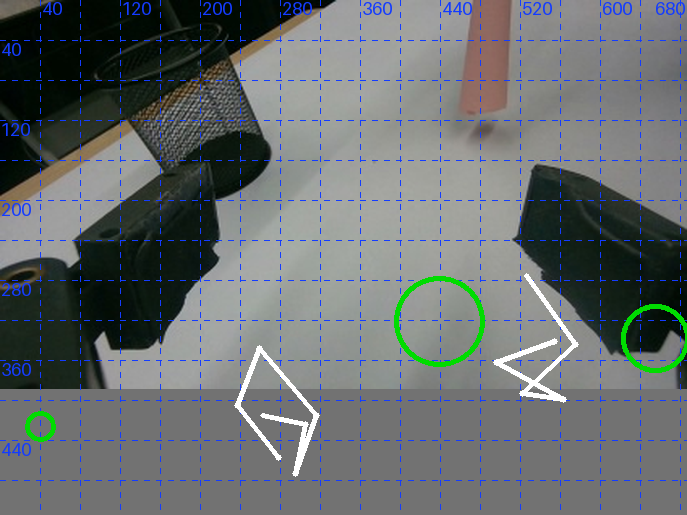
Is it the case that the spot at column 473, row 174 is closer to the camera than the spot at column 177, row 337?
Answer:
Nope.
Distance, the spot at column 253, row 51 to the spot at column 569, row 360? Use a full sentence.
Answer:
The estimated distance from the spot at column 569, row 360 to the spot at column 253, row 51 is 22.0 inches.
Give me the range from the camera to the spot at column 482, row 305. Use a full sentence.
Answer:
The spot at column 482, row 305 appears at a camera distance of 6.4 inches.
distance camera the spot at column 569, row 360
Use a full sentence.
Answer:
Looking through the camera, the spot at column 569, row 360 is about 5.4 inches away.
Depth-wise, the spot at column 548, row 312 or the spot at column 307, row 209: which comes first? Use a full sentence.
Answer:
The nearer to the camera, of the spot at column 548, row 312 and the spot at column 307, row 209, is the spot at column 548, row 312.
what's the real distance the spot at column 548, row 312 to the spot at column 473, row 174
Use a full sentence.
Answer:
Going straight from the spot at column 548, row 312 to the spot at column 473, row 174 covers 3.8 inches.
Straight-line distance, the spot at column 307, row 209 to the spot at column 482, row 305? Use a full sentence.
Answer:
As the crow flies, the spot at column 307, row 209 to the spot at column 482, row 305 is 4.8 inches.
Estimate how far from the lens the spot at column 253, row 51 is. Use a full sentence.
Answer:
From the lens, the spot at column 253, row 51 is about 21.8 inches away.
